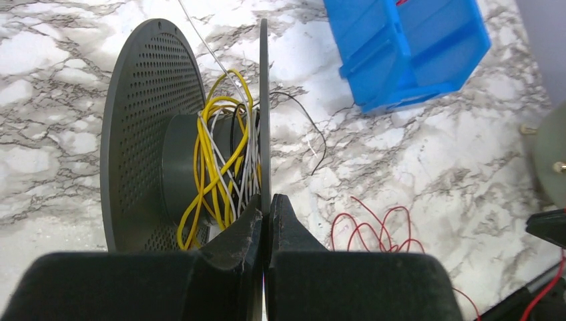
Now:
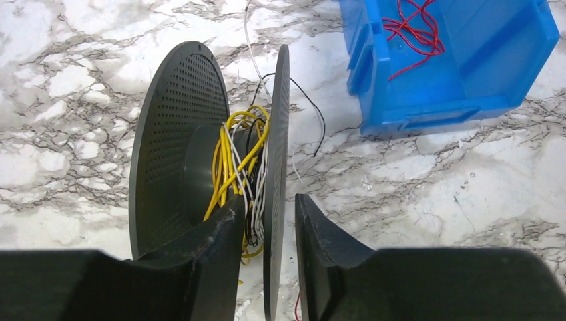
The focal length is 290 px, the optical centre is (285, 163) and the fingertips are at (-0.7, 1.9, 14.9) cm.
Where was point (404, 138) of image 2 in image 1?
[383, 115]
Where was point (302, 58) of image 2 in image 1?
[299, 43]
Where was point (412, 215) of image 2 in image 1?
[396, 174]
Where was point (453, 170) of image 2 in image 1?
[415, 138]
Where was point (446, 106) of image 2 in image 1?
[420, 90]
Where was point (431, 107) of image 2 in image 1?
[411, 91]
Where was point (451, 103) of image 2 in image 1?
[422, 88]
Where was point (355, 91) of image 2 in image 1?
[348, 76]
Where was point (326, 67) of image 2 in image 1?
[320, 53]
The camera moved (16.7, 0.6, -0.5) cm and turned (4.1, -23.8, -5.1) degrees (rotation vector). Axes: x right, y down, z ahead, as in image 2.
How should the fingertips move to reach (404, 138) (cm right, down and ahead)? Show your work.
Match in image 1: (383, 115)
Lens distortion: small
With the camera's turn undone = (383, 115) rotated by (-4.1, 23.8, 5.1) degrees = (553, 144)
Parallax in x = 553 - 404 = 149 px
Pixels from centre = 553 - 285 = 268 px
Depth = (focal length · move right - pixels from centre · move ahead) / parallax = (290 · 16.7 - 268 · (-0.5)) / 149 = (4843 - (-134)) / 149 = 4977 / 149 = 33.4 cm
Right of the camera ≈ 13.8 cm
Down from the camera ≈ -3.0 cm
Offset = (right, down, depth) - fingertips = (13.8, -3.0, 33.4) - (-0.7, 1.9, 14.9) = (14.5, -4.9, 18.5) cm
Would closing now pinch that exact spot? no
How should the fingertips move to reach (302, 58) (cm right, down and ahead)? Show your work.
Match in image 1: (299, 43)
Lens distortion: small
With the camera's turn undone = (299, 43) rotated by (-4.1, 23.8, 5.1) degrees = (439, 61)
Parallax in x = 439 - 302 = 137 px
Pixels from centre = 439 - 285 = 154 px
Depth = (focal length · move right - pixels from centre · move ahead) / parallax = (290 · 16.7 - 154 · (-0.5)) / 137 = (4843 - (-77)) / 137 = 4920 / 137 = 35.9 cm
Right of the camera = (x - centre x) · depth / focal length = (302 - 285) · 35.9 / 290 = 2.1 cm
Down from the camera = (y - centre y) · depth / focal length = (58 - 163) · 35.9 / 290 = -13.0 cm
Offset = (right, down, depth) - fingertips = (2.1, -13.0, 35.9) - (-0.7, 1.9, 14.9) = (2.8, -14.9, 21.0) cm
Would closing now pinch that exact spot? no
